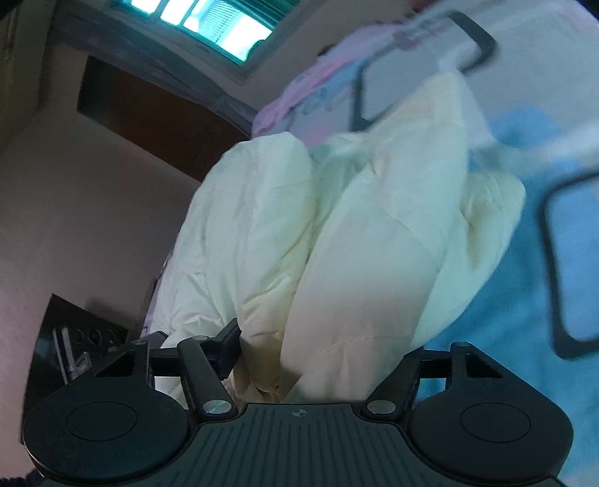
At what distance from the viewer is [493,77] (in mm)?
185

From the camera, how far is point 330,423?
0.176ft

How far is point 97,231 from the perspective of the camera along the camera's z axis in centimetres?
192.2

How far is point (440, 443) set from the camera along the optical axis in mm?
43

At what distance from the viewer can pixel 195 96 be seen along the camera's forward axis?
166.6 centimetres

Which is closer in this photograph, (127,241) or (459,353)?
(459,353)

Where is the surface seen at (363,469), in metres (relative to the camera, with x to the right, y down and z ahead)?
(0.011, 0.038, 0.040)

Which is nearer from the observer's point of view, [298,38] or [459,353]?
[459,353]

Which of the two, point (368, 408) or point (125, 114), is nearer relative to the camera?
point (368, 408)

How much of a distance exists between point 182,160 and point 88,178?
927 mm

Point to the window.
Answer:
[210,18]

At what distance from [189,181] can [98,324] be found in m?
1.623

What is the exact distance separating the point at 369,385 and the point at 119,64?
7.778 ft

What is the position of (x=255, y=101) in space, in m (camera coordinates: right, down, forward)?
(-0.360, -1.174, 1.836)

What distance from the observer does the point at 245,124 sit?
6.168 feet

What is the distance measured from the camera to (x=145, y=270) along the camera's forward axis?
86.15 inches

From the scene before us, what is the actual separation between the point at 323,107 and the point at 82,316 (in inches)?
93.56

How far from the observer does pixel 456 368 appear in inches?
2.68
